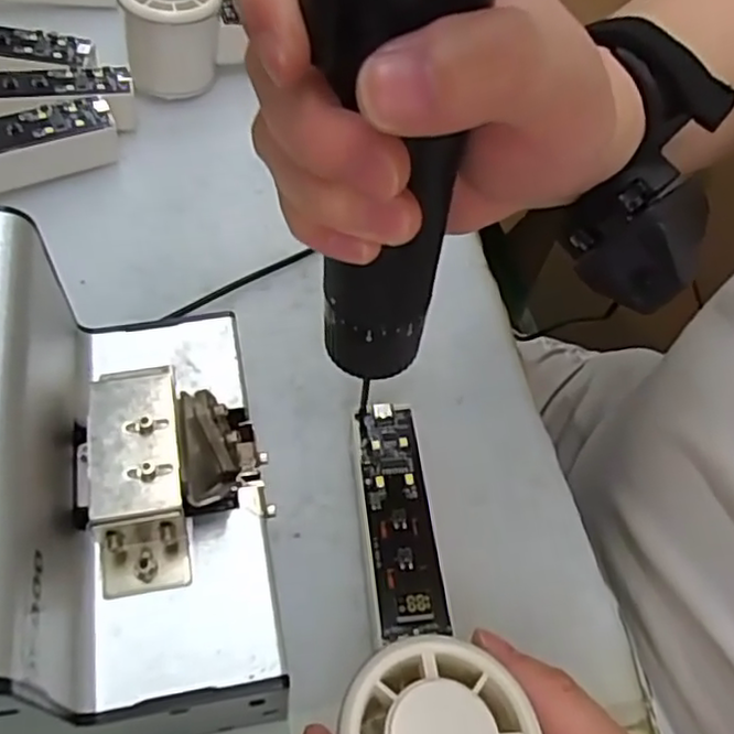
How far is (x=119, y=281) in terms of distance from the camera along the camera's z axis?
0.347 meters

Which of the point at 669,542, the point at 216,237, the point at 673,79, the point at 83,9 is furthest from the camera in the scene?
the point at 83,9

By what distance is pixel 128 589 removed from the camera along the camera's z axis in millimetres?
205

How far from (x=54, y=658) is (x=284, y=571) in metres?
0.108

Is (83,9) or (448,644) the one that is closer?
(448,644)

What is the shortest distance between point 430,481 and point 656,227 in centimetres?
14.6

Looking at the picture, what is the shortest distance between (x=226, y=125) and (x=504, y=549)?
269 millimetres

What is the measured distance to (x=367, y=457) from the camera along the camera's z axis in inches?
11.17

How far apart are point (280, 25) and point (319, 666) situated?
227 mm

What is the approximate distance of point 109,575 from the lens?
207 mm

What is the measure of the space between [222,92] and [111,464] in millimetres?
289

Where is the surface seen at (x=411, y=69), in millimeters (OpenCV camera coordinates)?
(8, -56, 133)

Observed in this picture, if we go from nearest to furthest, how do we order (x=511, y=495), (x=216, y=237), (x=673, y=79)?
(x=673, y=79)
(x=511, y=495)
(x=216, y=237)

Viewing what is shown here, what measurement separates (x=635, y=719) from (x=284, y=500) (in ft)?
0.498

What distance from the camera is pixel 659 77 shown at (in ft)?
0.735

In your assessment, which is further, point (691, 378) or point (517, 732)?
point (691, 378)

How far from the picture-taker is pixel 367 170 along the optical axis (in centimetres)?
15.5

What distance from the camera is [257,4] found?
0.139 metres

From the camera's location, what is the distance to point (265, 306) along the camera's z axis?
0.345 m

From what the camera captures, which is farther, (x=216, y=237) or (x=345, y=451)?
(x=216, y=237)

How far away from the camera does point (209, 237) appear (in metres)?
0.365

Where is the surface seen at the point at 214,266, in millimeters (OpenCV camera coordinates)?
(-79, -52, 359)

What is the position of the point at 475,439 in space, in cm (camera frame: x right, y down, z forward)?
(4.8, 3.1, 33.0)
